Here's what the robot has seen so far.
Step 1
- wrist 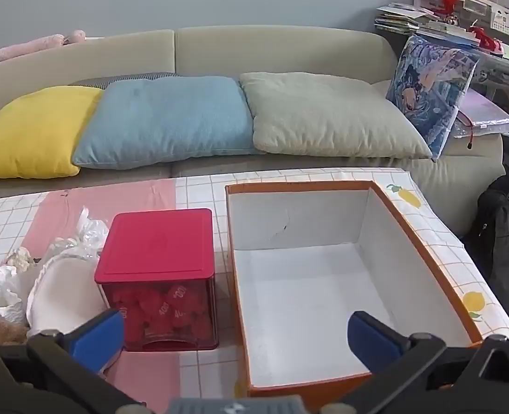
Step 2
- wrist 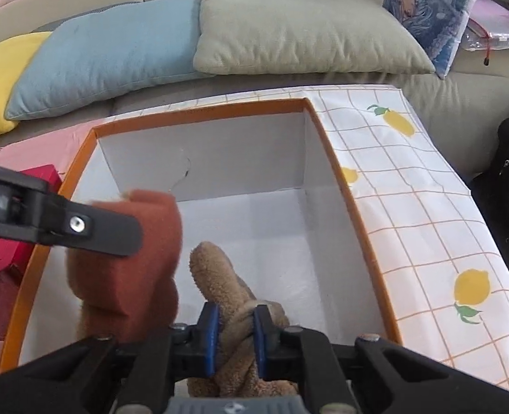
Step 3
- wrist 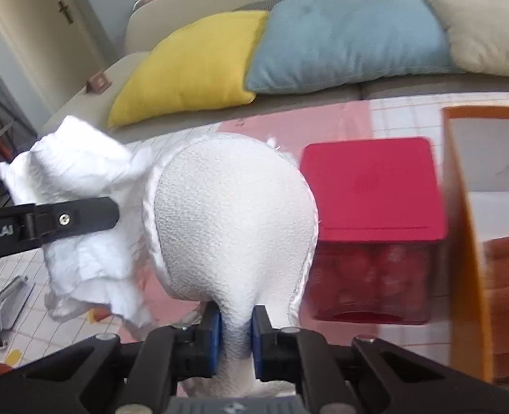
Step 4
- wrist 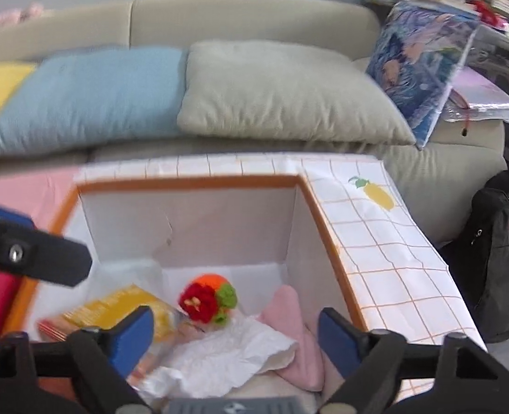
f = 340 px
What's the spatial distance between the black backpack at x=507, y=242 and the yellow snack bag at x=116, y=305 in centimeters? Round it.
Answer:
79
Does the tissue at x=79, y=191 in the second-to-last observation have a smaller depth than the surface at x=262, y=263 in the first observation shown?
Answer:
Yes.
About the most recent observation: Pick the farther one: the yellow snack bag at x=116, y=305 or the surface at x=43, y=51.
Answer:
surface at x=43, y=51
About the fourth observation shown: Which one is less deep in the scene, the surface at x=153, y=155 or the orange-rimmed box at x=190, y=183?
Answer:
orange-rimmed box at x=190, y=183
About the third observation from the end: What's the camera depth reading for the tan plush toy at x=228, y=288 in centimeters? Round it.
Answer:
14
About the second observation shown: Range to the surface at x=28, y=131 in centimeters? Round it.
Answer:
60
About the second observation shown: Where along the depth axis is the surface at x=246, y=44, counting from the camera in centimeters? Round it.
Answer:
55
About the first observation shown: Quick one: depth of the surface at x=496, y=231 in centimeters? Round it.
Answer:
78
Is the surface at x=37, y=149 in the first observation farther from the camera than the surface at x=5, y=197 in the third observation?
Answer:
No.
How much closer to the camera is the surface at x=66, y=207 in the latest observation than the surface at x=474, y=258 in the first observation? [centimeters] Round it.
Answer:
58
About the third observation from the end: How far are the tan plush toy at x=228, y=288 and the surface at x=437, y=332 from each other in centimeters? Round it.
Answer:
21
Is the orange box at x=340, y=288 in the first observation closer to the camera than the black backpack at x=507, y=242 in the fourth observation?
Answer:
Yes.
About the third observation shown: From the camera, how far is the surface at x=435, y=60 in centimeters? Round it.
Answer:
54
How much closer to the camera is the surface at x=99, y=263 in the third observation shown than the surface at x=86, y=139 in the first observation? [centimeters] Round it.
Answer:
56
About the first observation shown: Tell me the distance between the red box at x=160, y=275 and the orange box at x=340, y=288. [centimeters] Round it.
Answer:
26
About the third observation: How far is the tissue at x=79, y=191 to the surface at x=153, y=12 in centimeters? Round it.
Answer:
148
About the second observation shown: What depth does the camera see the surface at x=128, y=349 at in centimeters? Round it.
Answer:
8
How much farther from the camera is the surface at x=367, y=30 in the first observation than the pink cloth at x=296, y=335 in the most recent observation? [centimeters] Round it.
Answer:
127
